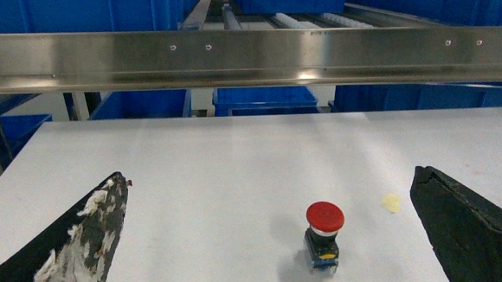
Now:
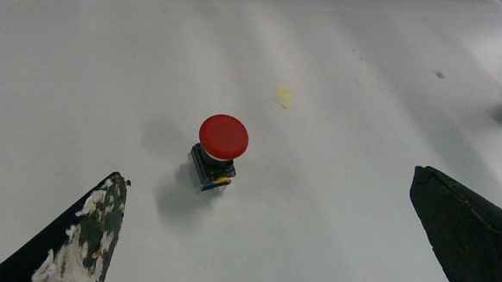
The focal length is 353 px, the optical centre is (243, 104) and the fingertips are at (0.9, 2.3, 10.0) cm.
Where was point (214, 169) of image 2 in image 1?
[321, 247]
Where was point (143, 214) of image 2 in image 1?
out of view
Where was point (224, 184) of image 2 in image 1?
[333, 265]
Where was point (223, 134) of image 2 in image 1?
[324, 214]
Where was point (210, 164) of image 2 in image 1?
[318, 242]
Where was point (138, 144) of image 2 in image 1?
[266, 233]
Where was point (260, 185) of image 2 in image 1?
[367, 273]
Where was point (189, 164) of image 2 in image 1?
[304, 250]
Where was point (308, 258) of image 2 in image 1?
out of view
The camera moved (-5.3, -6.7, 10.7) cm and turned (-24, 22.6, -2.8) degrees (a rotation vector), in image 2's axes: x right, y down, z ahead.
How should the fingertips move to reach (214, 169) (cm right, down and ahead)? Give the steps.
In image 1: (321, 247)
Lens distortion: small
With the camera's turn undone = (321, 247) rotated by (24, -22.6, 2.8) degrees = (174, 90)
Parallax in y = 90 - 169 = -79 px
Pixels from centre = 90 - 104 = -14 px
Depth = (focal length · move down - pixels from centre · move ahead) / parallax = (353 · (-6.7) - (-14) · 10.7) / (-79) = (-2365.1 - (-149.8)) / (-79) = -2215.3 / (-79) = 28.0 cm
Right of the camera = (x - centre x) · depth / focal length = (214 - 243) · 28.0 / 353 = -2.3 cm
Down from the camera = (y - centre y) · depth / focal length = (169 - 104) · 28.0 / 353 = 5.2 cm
From the fingertips = (right, down, depth) - fingertips = (-2.3, 5.2, 28.0) - (0.9, 2.3, 10.0) = (-3.2, 2.9, 18.0) cm
Between the fingers? no
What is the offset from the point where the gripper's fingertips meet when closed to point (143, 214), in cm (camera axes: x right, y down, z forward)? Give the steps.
In image 1: out of view, so can't triangulate
Depth by eye ≈ 28.3 cm
Right of the camera = (x - centre x) · depth / focal length = (143 - 243) · 28.3 / 353 = -8.0 cm
Down from the camera = (y - centre y) · depth / focal length = (214 - 104) · 28.3 / 353 = 8.8 cm
From the fingertips = (right, down, depth) - fingertips = (-8.0, 8.8, 28.3) - (0.9, 2.3, 10.0) = (-8.9, 6.5, 18.3) cm
Between the fingers? no
